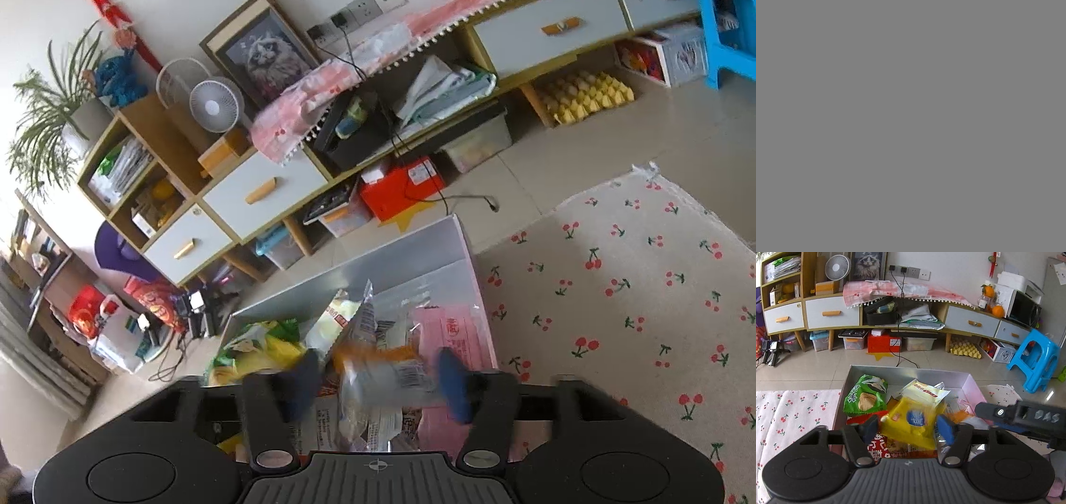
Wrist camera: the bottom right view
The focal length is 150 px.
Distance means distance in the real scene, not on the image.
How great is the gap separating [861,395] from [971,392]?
221mm

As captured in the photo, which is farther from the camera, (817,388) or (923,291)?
(923,291)

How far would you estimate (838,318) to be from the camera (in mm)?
787

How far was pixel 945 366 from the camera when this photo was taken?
986mm

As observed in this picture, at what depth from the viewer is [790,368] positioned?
75.2 cm

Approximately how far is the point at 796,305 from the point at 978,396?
3.438ft

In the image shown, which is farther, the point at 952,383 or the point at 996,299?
the point at 996,299

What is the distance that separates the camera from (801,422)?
7.70 inches

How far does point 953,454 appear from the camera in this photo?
6.4cm

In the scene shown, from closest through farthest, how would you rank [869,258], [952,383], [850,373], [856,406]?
[856,406] → [850,373] → [952,383] → [869,258]

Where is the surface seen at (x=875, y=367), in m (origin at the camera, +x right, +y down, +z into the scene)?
(-0.065, -0.020, 0.270)

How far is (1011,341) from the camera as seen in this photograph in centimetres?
110.8

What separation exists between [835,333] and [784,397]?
81.7 cm

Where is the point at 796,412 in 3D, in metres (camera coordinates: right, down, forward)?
(-0.208, 0.061, 0.207)

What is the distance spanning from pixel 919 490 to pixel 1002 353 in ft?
4.532

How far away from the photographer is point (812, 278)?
65.9 centimetres

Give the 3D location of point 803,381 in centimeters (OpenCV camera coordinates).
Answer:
(-61.5, 1.5, 70.0)

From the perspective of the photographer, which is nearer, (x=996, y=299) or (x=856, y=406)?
(x=856, y=406)

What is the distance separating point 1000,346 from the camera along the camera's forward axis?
1.107m

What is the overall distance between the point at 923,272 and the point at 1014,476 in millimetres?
1217

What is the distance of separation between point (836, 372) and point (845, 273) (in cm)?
63.3

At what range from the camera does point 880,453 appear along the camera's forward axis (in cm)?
13.5

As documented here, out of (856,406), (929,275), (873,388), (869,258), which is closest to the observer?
(856,406)
